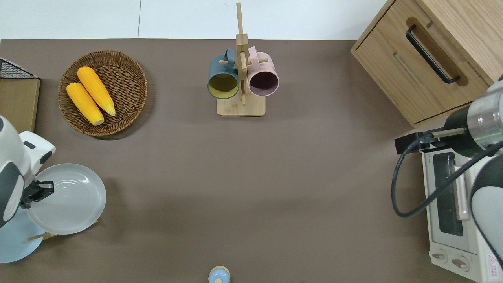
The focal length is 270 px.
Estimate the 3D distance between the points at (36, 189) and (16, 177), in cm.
19.9
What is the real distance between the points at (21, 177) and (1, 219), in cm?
6.7
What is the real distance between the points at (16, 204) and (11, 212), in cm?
1.5
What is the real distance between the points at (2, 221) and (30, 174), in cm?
13.4
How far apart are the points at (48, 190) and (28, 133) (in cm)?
14.0
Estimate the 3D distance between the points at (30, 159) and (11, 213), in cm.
11.1
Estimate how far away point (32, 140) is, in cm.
52.9
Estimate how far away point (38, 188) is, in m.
0.58
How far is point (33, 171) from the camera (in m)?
0.51
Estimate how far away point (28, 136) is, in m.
0.53
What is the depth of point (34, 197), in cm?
61.4
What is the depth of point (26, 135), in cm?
52.9
